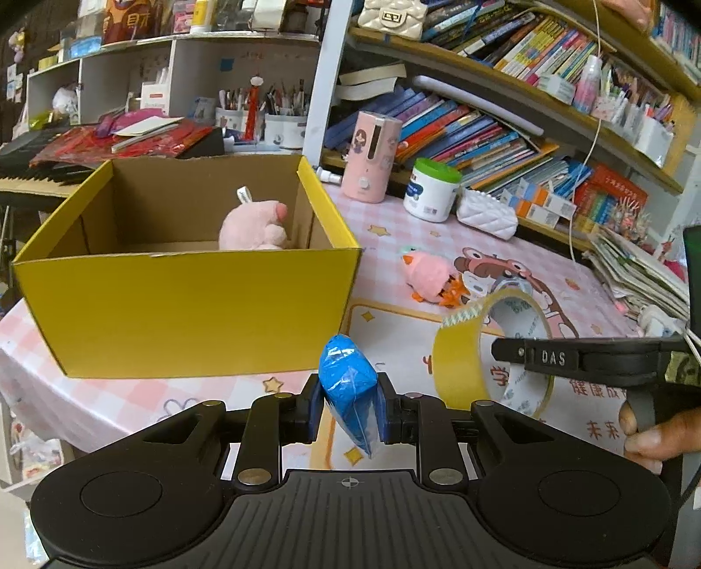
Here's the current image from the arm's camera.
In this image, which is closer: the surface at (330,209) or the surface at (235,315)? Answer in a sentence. The surface at (235,315) sits closer.
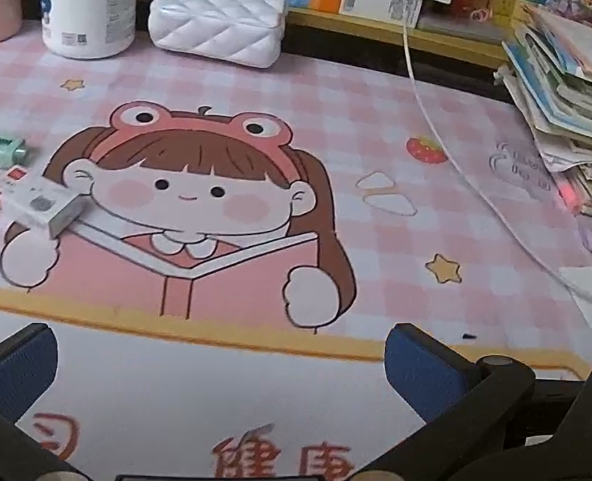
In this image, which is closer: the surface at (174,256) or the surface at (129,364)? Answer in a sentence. The surface at (129,364) sits closer.
